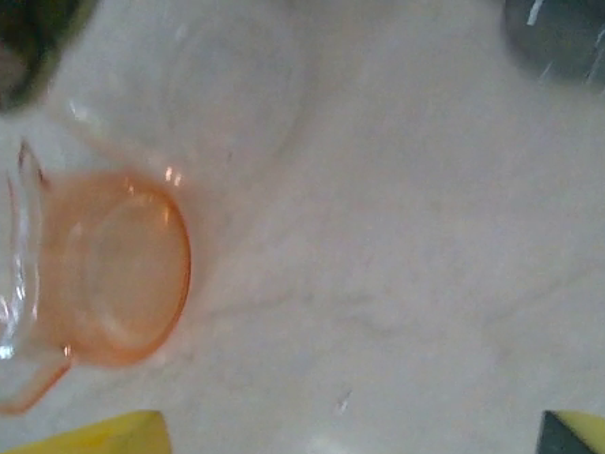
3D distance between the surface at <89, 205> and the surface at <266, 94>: 13.7 cm.
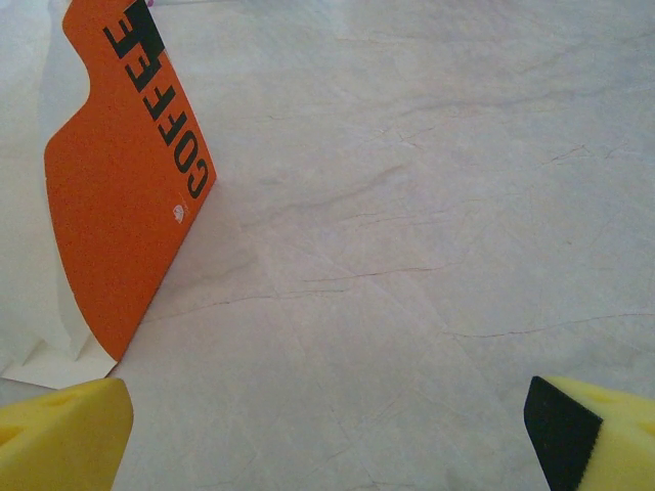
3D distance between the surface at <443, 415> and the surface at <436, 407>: 0.4 cm.
